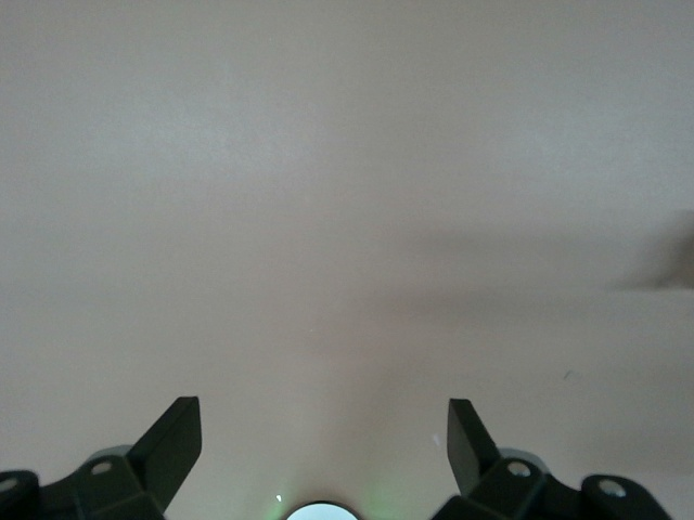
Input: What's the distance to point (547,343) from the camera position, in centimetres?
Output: 66.0 centimetres
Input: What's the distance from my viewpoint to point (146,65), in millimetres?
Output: 576 millimetres
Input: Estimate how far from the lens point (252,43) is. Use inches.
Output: 22.5 inches
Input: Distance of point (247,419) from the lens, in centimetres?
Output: 68.6 centimetres
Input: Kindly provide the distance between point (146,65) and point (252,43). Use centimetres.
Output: 14.9 centimetres
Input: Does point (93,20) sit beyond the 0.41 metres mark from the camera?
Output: Yep
